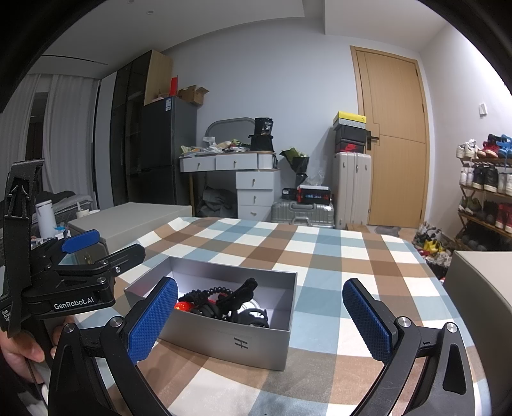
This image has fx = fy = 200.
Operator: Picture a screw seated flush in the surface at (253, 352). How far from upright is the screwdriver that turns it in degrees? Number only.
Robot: 89
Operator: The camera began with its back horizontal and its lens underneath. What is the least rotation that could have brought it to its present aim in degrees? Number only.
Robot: 78
